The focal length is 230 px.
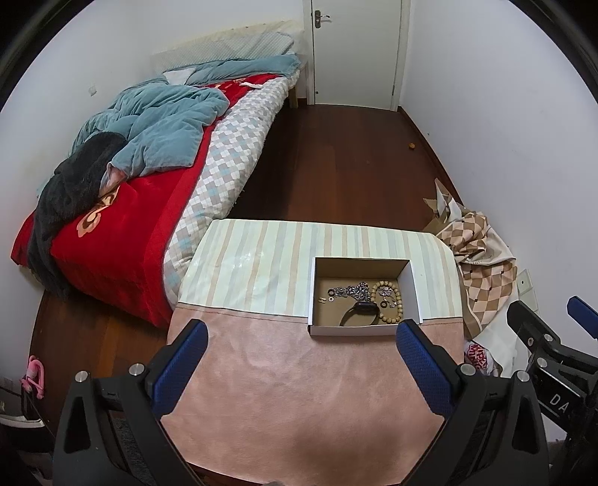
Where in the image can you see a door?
[357,52]

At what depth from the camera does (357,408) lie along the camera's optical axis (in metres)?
0.309

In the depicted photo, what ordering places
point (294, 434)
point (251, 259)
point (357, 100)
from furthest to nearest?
point (357, 100) > point (251, 259) > point (294, 434)

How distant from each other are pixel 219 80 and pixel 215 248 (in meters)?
1.592

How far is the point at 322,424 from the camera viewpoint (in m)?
0.296

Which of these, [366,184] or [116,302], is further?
[366,184]

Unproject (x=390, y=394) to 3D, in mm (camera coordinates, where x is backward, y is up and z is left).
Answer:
(-316, -241, -153)

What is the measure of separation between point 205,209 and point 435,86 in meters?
1.701

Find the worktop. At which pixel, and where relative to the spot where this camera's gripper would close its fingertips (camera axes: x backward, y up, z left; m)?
(299, 393), offset (-0.199, -0.196, 0.002)

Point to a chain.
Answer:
(350, 291)

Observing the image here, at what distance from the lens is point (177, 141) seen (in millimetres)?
592

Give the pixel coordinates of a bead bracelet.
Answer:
[389, 301]

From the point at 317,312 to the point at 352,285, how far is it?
0.284ft

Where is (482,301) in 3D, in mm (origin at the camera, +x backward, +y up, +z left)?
(-629, -174, -664)

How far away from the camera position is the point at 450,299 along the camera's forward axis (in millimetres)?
399

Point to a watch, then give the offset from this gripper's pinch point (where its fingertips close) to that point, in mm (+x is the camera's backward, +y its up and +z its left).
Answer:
(359, 310), offset (-271, -69, -109)

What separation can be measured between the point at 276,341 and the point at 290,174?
3.718 ft

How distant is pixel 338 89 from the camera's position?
5.993ft

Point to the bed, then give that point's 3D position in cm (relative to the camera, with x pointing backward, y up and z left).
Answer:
[150,187], at (-55.9, 19.8, 45.1)

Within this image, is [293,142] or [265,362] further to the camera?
[293,142]

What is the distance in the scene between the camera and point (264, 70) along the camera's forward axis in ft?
4.083

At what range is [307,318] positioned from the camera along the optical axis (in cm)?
40.3

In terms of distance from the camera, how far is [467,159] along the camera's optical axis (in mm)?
957
